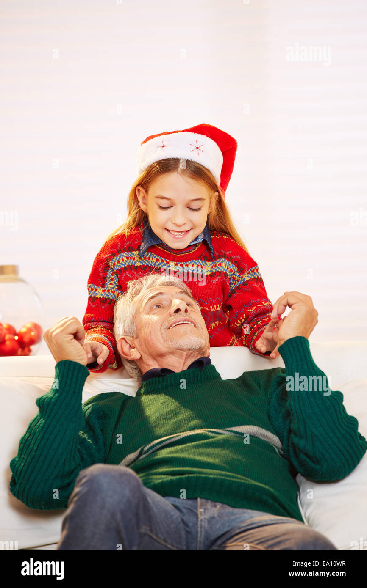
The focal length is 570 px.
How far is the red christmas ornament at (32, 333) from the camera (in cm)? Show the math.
Opposite edges: (18, 333), (42, 333)
Actual size ≈ 10.4 cm
Apparent size = 42 − 18 = 24 px
Distance from the camera = focal length × actual size / apparent size = 570 × 10.4 / 24 = 247.0 cm
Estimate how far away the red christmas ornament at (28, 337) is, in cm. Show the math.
Opposite edges: (26, 324), (26, 346)
Actual size ≈ 9.4 cm
Apparent size = 346 − 324 = 22 px
Distance from the camera = focal length × actual size / apparent size = 570 × 9.4 / 22 = 243.5 cm
